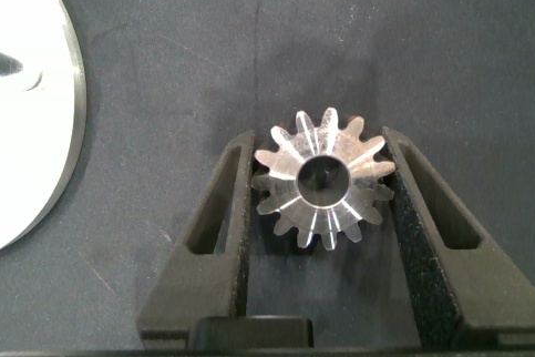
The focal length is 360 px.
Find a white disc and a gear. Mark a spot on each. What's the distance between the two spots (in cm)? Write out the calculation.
White disc: pixel (4, 142), depth ≈ 12.2 cm
Gear: pixel (323, 187), depth ≈ 10.7 cm
Offset in the image plane ≈ 10.9 cm
Depth offset = 12.2 - 10.7 = 1.5 cm
Distance = √(offset in the image plane² + depth offset²) = √(10.9² + 1.5²) = 11.0 cm
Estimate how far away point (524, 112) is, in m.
0.122
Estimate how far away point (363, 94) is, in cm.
12.2
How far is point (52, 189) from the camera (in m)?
0.125
